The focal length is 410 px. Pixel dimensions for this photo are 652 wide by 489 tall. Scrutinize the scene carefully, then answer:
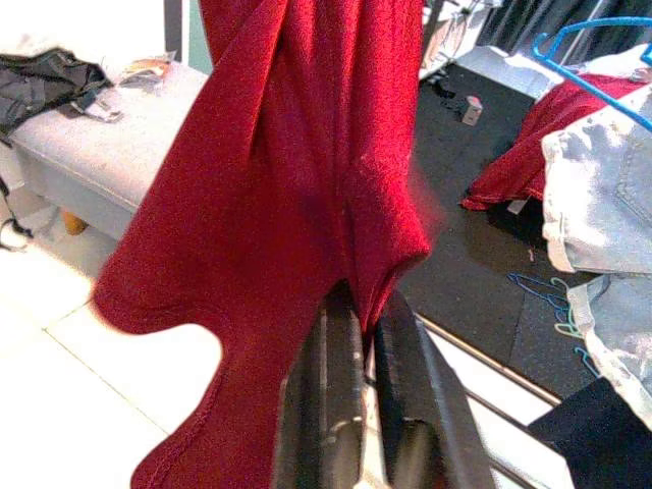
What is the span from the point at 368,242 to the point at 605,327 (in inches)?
18.57

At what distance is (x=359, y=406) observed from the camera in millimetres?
66

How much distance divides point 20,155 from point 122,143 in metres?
0.236

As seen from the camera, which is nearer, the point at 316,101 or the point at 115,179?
the point at 316,101

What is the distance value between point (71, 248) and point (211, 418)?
106.2 cm

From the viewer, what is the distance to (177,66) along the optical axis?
1087 mm

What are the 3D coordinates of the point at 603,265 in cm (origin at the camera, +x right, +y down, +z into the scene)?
(29.9, 3.0, 43.7)

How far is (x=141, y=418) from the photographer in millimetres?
780

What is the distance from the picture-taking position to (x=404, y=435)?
0.213 feet

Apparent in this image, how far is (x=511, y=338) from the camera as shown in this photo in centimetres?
115.1

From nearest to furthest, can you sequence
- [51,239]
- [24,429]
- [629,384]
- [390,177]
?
[390,177] < [629,384] < [24,429] < [51,239]

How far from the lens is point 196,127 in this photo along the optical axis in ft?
0.376

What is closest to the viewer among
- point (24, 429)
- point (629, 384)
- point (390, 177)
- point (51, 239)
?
point (390, 177)

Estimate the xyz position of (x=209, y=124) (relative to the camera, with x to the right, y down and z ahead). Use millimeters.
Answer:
(-33, -31, 114)

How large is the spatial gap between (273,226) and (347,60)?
1.95 inches

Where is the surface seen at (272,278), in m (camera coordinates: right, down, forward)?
(-0.016, 0.012, 0.123)

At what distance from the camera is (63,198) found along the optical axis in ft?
2.810

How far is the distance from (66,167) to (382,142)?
85.5cm

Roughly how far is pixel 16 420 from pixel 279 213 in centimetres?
88.1

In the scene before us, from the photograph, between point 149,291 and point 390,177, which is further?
point 149,291

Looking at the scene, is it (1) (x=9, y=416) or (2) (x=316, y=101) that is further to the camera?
(1) (x=9, y=416)

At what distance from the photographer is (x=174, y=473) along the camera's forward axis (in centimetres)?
13.7

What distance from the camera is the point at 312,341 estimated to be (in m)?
0.075
